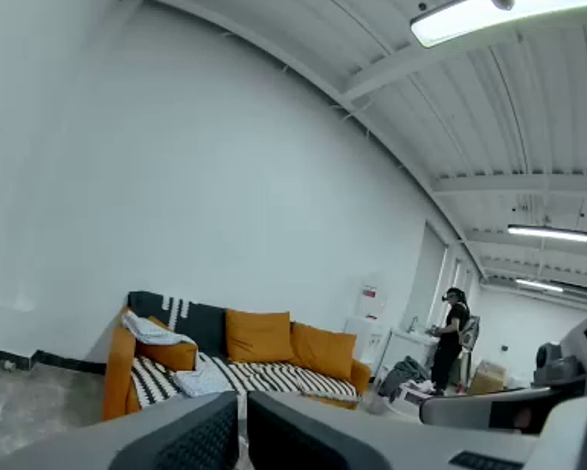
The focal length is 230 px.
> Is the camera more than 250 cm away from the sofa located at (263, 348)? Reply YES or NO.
NO
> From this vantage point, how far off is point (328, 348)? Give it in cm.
156 cm
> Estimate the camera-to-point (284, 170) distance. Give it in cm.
184 cm
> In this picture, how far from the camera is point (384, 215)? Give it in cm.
265 cm
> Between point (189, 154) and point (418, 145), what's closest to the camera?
point (189, 154)
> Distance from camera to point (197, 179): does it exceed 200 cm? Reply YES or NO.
NO
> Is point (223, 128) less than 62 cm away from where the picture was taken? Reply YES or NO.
NO
